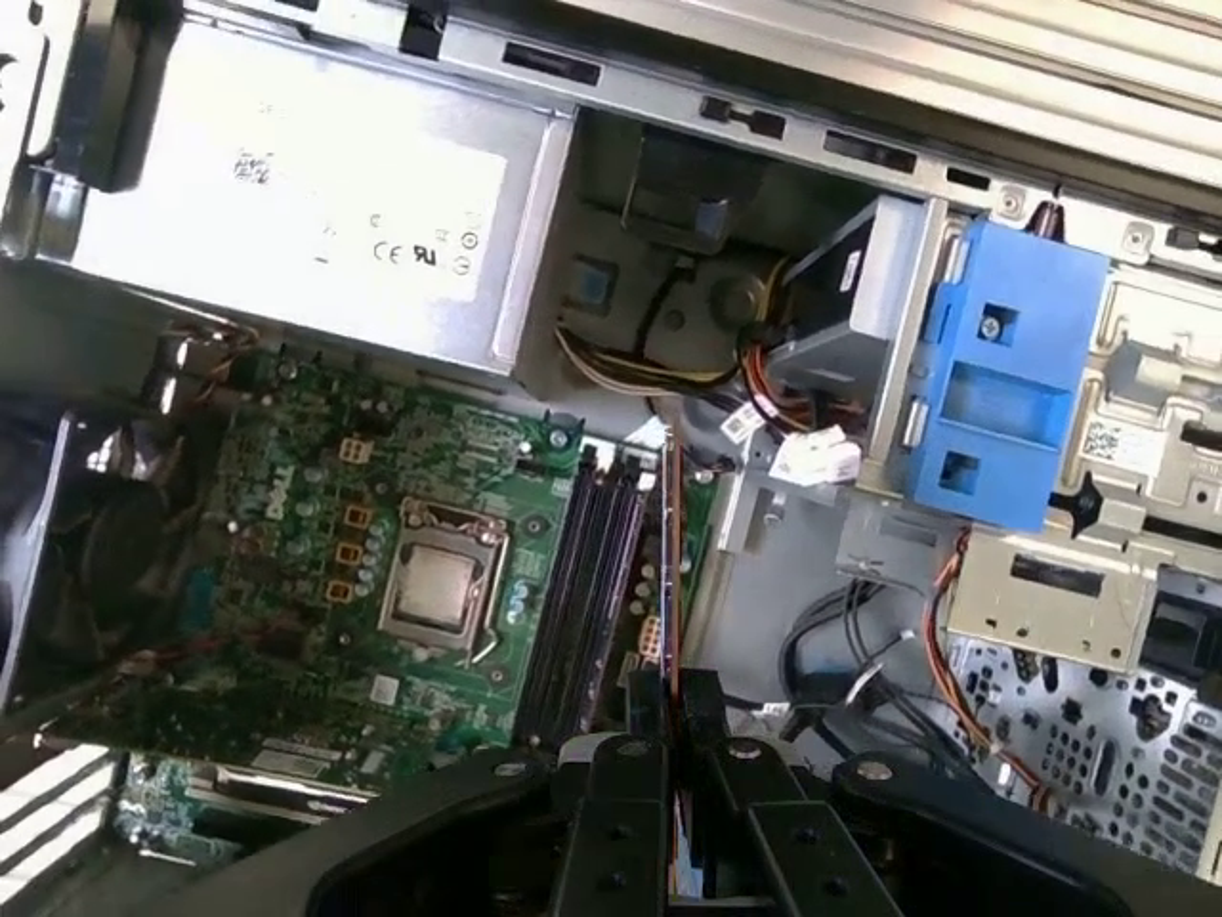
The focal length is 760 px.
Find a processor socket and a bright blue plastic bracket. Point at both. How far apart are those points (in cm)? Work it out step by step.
Processor socket: pixel (443, 581), depth ~ 35.7 cm
Bright blue plastic bracket: pixel (1007, 329), depth ~ 21.6 cm
Difference in the image plane ~ 21.5 cm
Depth difference = 35.7 - 21.6 = 14.1 cm
Straight-line distance = sqrt(difference in the image plane**2 + depth difference**2) = sqrt(21.5**2 + 14.1**2) = 25.7 cm
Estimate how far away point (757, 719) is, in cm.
36.2
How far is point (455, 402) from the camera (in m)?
0.364
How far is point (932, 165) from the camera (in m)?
0.212
